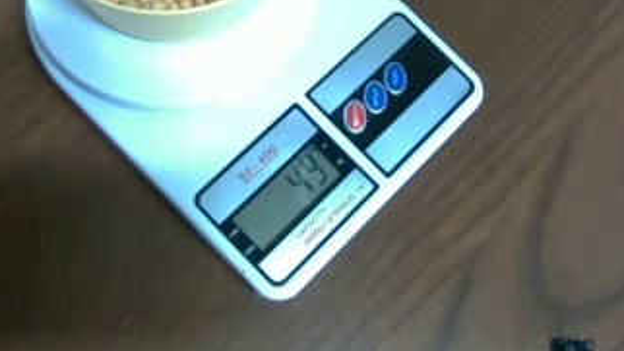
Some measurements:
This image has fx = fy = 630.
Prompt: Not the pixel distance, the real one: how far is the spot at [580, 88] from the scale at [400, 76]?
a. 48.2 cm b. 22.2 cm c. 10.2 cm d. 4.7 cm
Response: c

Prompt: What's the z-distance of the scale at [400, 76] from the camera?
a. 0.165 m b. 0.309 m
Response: b

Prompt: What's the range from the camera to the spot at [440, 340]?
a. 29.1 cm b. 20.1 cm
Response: a

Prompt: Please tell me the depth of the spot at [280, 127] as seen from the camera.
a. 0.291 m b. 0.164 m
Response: a

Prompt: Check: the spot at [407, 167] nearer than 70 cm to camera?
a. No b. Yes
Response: b

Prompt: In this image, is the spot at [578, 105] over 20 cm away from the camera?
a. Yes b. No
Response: a

